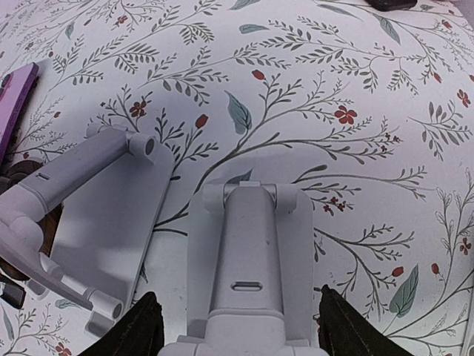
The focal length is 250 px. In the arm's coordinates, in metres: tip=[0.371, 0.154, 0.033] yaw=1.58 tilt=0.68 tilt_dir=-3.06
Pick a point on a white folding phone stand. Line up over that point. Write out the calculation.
White folding phone stand: at (248, 252)
Going straight down, the gripper lands at: (241, 305)
Error right in the image ≈ 0.004 m
Error up in the image ≈ 0.023 m
Image right, in the arm's axes = (cos(yaw), sin(yaw)) = (cos(1.58), sin(1.58)) = (-0.009, 1.000)
Image up, in the arm's axes = (-sin(yaw), cos(yaw)) = (-1.000, -0.009)
Move = error right · image right + error up · image up = 0.004 · (-0.009, 1.000) + 0.023 · (-1.000, -0.009) = (-0.023, 0.004) m
Target = tip + move = (0.371, 0.154) + (-0.023, 0.004) = (0.348, 0.158) m
Distance to move = √((-0.023)² + 0.004²) = 0.023 m
Already lined up (within 0.02 m)? 0.023 ≥ 0.02, so no
